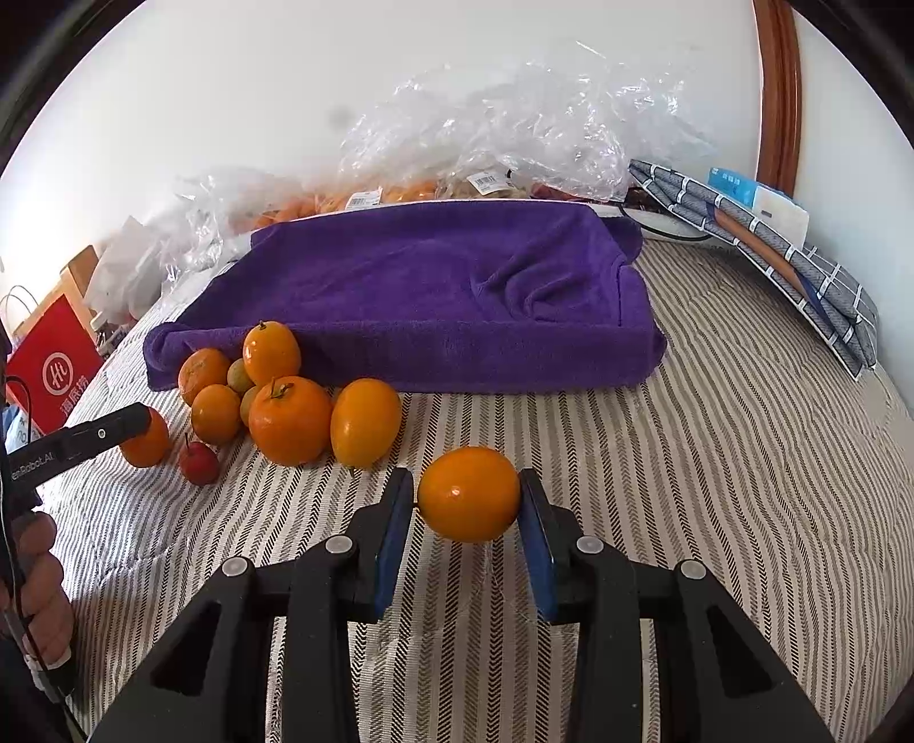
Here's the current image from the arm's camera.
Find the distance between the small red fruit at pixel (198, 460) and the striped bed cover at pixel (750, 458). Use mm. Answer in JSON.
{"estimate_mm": 283}
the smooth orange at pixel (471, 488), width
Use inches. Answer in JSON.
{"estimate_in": 1.2}
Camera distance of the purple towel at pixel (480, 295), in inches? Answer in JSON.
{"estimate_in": 8.9}
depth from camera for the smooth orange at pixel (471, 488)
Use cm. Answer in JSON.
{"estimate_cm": 9.8}
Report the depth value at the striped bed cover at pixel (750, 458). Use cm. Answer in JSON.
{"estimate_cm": 13.3}
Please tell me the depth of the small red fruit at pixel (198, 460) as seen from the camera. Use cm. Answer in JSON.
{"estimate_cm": 14.2}
